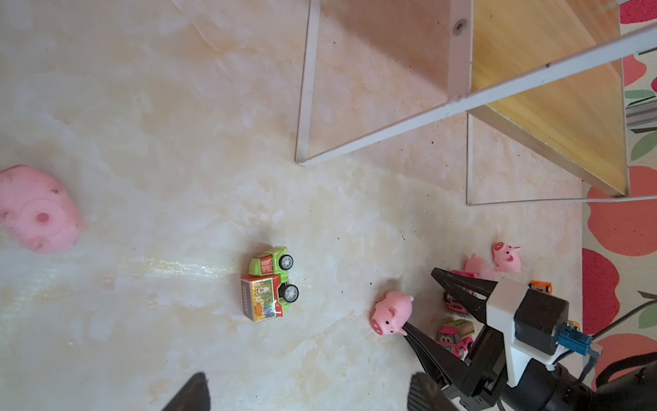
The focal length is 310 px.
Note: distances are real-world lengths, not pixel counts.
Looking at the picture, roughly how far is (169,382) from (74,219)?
0.119 meters

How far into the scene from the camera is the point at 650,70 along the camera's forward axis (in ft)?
2.047

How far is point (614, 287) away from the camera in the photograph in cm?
70.6

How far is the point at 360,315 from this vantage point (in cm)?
31.4

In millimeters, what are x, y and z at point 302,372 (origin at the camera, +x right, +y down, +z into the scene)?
(-23, 139, 269)

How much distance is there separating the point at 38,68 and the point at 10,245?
10.0cm

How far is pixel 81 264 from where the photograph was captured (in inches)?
7.17

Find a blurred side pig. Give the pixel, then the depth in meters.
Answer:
(34, 209), 0.152 meters

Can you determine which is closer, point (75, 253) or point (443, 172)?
point (75, 253)

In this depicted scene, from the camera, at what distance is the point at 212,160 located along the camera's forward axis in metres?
0.236

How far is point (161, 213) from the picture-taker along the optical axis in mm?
211

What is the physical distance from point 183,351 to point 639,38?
0.912 feet

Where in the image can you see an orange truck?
(542, 286)

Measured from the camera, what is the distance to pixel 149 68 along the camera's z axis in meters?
0.215

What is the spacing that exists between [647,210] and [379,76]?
0.718 meters

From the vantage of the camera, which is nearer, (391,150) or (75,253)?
(75,253)

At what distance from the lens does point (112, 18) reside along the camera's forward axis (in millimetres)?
203

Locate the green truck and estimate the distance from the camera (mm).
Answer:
(271,289), 228 mm

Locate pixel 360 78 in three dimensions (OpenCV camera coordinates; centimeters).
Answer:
(3.3, -13.0, 34.2)

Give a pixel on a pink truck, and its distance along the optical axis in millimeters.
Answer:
[455,338], 366 millimeters

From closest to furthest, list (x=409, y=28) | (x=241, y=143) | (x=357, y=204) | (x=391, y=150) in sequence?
(x=241, y=143)
(x=357, y=204)
(x=391, y=150)
(x=409, y=28)
